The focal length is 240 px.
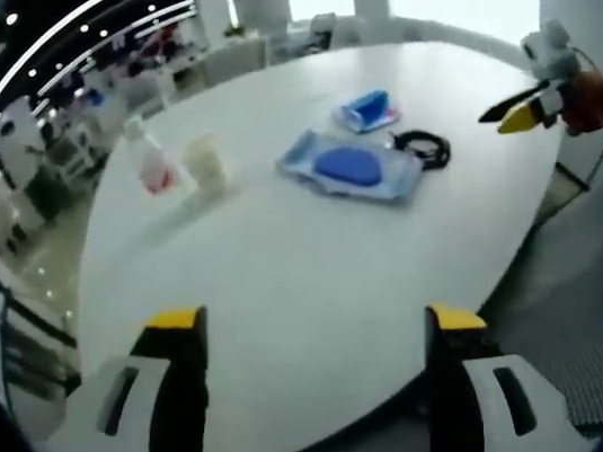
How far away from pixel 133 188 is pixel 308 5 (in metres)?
4.41

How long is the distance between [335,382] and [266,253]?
0.17 metres

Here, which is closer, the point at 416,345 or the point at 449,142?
the point at 416,345

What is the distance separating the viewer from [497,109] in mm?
208

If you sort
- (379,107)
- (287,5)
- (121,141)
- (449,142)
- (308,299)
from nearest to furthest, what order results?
1. (308,299)
2. (449,142)
3. (379,107)
4. (121,141)
5. (287,5)

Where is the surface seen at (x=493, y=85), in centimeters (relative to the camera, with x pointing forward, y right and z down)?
(57.3, 73.4, -52.9)

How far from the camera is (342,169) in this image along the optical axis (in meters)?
0.34

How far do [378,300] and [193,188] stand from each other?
0.35m

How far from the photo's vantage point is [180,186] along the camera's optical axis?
414 mm

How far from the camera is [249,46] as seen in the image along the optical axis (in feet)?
3.76

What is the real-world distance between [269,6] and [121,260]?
534.2 cm

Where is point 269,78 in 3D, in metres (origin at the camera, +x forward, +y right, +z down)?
(0.797, -0.129, -0.568)

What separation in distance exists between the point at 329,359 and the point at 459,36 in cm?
263.1

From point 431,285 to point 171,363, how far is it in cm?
24.5

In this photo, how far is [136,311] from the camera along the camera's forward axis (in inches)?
10.02

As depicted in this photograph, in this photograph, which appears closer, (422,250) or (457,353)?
(457,353)

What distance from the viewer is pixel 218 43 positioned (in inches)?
149.22

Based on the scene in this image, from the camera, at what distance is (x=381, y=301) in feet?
0.75

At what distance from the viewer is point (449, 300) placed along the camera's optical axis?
0.688ft

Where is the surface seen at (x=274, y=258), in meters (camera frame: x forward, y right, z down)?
(0.282, -0.032, 0.039)

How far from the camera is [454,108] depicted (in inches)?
18.08

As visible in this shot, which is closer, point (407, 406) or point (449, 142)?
point (407, 406)

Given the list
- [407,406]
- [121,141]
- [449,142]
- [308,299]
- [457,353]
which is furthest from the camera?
[121,141]
